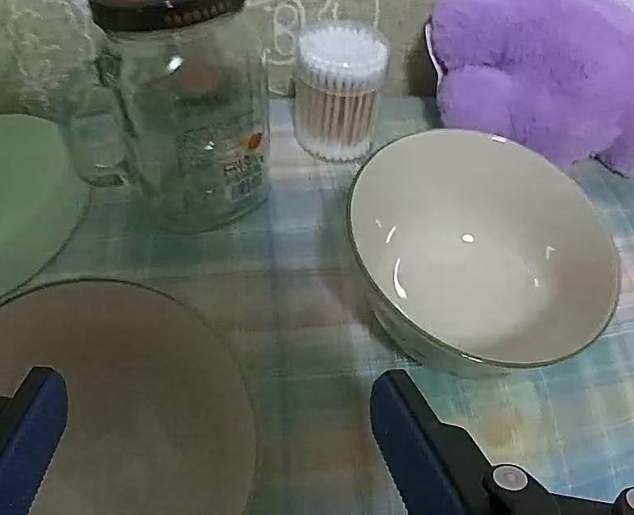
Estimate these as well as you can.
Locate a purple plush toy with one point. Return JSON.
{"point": [553, 74]}
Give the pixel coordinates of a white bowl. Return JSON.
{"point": [484, 251]}
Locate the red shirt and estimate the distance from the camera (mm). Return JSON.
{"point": null, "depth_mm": null}
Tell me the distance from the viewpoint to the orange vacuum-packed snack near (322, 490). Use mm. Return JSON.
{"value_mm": null}
